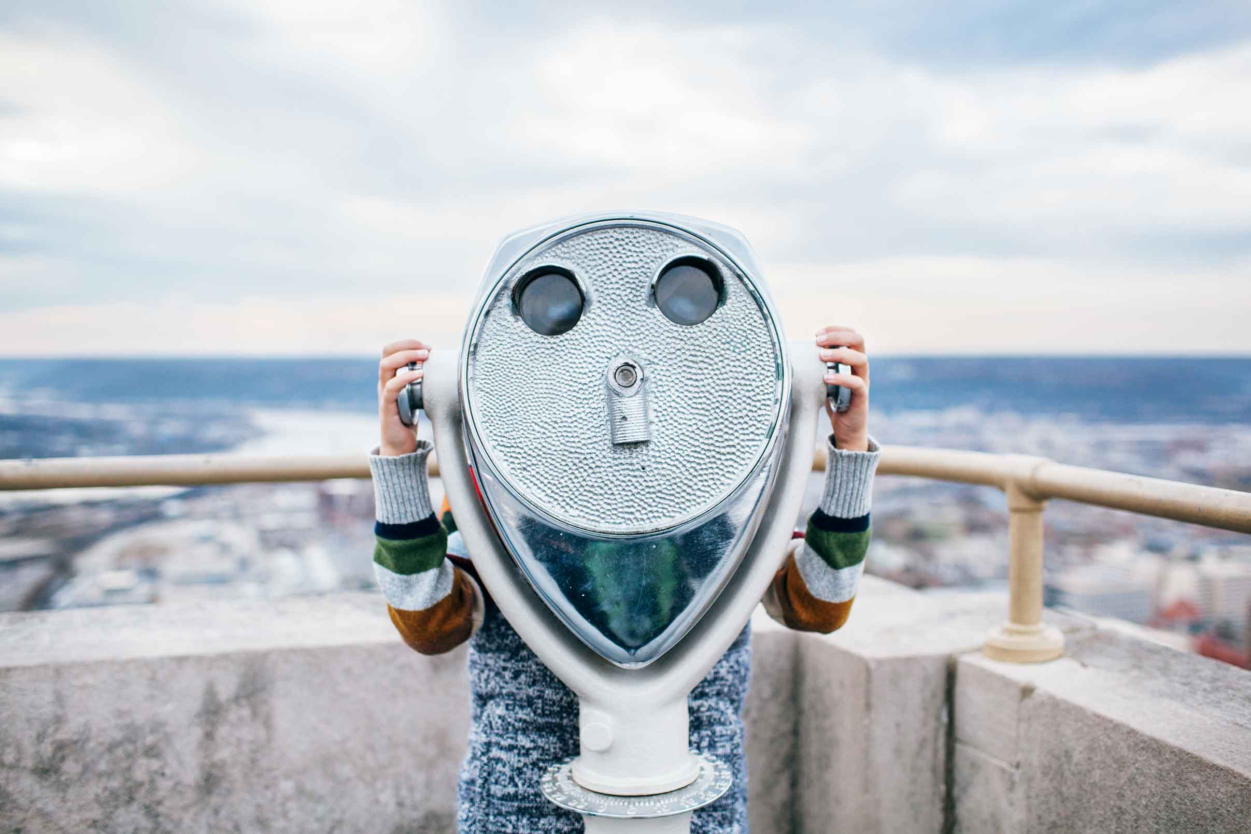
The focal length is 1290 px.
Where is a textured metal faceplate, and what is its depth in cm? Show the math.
Position in the image: (570, 389)
Opposite edges: (463, 391), (781, 384)
Span in pixels = √((781 - 463)² + (391 - 384)²) = 318 px
Physical span ≈ 28.4 cm
Distance = focal length · physical span / span in pixels = 1290 · 28.4 / 318 = 115.2 cm
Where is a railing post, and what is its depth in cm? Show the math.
Position in the image: (1025, 587)
Opposite edges: (1025, 662), (1029, 466)
Span in pixels = √((1029 - 1025)² + (662 - 466)²) = 196 px
Physical span ≈ 28.0 cm
Distance = focal length · physical span / span in pixels = 1290 · 28.0 / 196 = 184.3 cm
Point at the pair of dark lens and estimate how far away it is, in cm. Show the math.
Position in the image: (568, 301)
Opposite edges: (513, 301), (721, 289)
Span in pixels = √((721 - 513)² + (301 - 289)²) = 208 px
Physical span ≈ 19.0 cm
Distance = focal length · physical span / span in pixels = 1290 · 19.0 / 208 = 117.8 cm
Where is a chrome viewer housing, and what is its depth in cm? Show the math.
Position in the image: (626, 420)
Opposite edges: (626, 214), (626, 664)
Span in pixels = 664 - 214 = 450 px
Physical span ≈ 40.5 cm
Distance = focal length · physical span / span in pixels = 1290 · 40.5 / 450 = 116.1 cm
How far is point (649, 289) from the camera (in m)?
1.17
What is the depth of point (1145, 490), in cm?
160.5
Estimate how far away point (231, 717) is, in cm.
193.8
